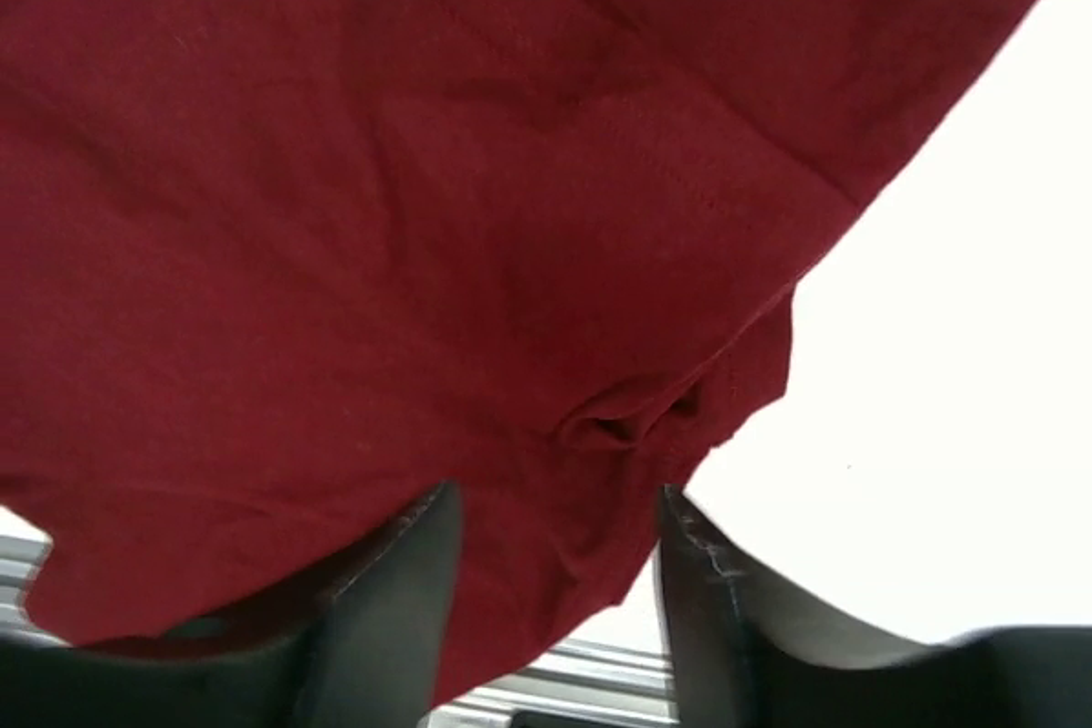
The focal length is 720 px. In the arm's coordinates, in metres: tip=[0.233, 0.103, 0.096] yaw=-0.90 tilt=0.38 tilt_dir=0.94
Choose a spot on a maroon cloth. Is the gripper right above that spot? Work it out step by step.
Maroon cloth: pixel (355, 238)
Where the gripper would land: (590, 361)
Offset right in the picture ≈ -0.065 m
Offset up in the picture ≈ 0.035 m
Picture right, in the arm's axes = (cos(yaw), sin(yaw)) = (cos(-0.90), sin(-0.90)) = (0.622, -0.783)
Picture up, in the arm's axes = (-sin(yaw), cos(yaw)) = (0.783, 0.622)
Move = offset right × picture right + offset up × picture up = -0.065 × (0.622, -0.783) + 0.035 × (0.783, 0.622) = (-0.013, 0.073) m
Goal = tip + move = (0.233, 0.103) + (-0.013, 0.073) = (0.220, 0.176) m
Length of the move = √((-0.013)² + 0.073²) = 0.074 m
Lined up (within 0.02 m)? 0.074 ≥ 0.02, so no
